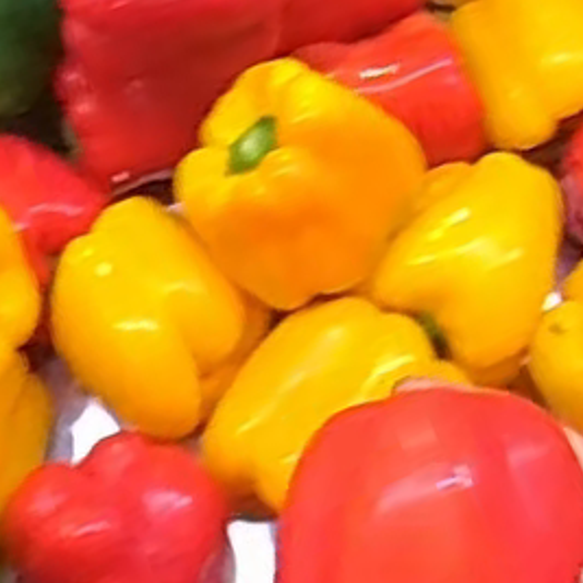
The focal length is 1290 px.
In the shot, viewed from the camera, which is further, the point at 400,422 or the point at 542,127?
the point at 542,127

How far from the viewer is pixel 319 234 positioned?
508 millimetres

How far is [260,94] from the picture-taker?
1.718ft

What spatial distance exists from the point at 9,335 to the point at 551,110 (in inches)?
10.21

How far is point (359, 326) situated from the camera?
1.740ft

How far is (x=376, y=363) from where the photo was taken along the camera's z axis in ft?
1.702

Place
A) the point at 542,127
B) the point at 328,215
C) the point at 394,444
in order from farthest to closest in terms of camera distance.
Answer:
the point at 542,127 > the point at 328,215 > the point at 394,444

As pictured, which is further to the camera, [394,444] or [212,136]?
[212,136]

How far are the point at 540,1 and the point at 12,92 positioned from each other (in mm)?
241

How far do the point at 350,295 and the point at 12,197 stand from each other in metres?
0.149

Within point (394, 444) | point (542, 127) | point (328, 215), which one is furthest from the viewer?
point (542, 127)

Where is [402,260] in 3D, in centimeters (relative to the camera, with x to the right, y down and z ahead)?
(4.6, -1.3, 53.5)

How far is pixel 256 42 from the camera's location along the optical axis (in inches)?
21.39

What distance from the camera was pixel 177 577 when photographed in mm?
488

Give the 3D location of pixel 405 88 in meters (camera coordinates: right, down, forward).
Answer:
(0.051, -0.091, 0.571)

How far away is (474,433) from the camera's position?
0.309 metres

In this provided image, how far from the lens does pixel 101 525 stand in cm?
49.5

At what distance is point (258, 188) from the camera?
0.493 m

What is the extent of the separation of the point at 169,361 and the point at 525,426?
0.782ft

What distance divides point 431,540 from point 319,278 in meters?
0.240

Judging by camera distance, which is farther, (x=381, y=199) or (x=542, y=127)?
(x=542, y=127)

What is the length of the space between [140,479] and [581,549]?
0.232 meters

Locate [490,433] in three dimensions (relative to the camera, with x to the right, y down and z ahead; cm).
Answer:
(4.8, 3.4, 31.3)
